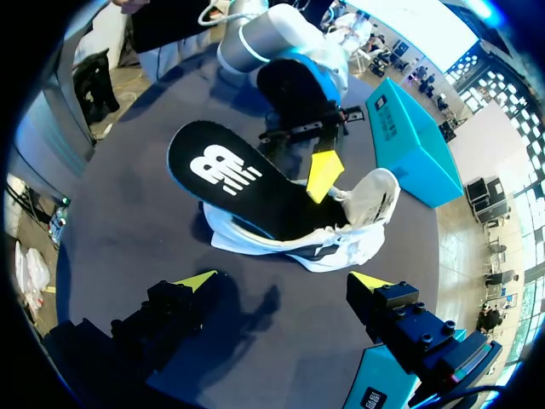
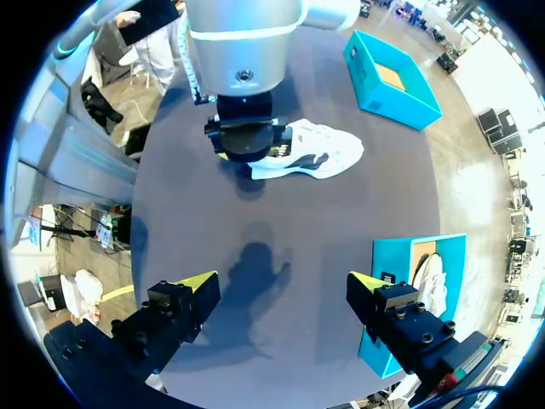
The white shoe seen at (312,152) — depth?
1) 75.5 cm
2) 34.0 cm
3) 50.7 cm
2) 34.0 cm

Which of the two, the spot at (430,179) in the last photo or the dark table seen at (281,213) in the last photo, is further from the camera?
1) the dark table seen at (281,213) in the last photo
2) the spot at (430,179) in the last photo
2) the spot at (430,179) in the last photo

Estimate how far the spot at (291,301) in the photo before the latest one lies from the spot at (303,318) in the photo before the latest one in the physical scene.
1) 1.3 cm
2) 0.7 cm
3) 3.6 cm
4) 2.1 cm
3) 3.6 cm

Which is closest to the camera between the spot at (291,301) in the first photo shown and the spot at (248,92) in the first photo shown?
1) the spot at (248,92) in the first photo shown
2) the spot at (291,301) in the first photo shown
2) the spot at (291,301) in the first photo shown

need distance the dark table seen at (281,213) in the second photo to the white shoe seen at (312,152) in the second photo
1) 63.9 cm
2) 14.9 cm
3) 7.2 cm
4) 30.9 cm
2) 14.9 cm

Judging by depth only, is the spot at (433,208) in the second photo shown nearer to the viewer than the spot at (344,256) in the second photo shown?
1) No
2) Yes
1) No

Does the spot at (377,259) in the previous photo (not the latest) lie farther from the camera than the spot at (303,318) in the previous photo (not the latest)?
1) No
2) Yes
2) Yes

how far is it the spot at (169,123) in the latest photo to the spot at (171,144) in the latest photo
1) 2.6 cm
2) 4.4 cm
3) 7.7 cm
3) 7.7 cm

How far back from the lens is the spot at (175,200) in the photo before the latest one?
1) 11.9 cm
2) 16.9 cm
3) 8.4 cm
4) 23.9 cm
4) 23.9 cm

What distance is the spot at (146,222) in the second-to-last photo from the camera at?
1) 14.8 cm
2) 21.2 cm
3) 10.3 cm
2) 21.2 cm

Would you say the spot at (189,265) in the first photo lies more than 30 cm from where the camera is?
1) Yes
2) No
2) No

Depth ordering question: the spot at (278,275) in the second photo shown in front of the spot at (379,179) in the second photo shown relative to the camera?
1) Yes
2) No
1) Yes

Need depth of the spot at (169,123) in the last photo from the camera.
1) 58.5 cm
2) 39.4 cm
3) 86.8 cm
2) 39.4 cm

